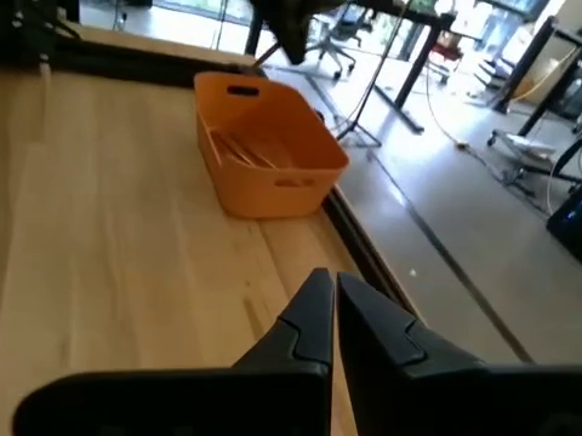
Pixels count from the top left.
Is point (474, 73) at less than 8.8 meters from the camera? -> yes
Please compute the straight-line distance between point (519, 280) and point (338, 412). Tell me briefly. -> It's about 2.13 meters.
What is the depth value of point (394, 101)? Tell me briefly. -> The depth is 3.37 meters.
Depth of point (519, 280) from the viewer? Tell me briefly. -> Approximately 2.06 meters.
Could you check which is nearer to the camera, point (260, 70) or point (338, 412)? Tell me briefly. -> Point (338, 412) sits closer.
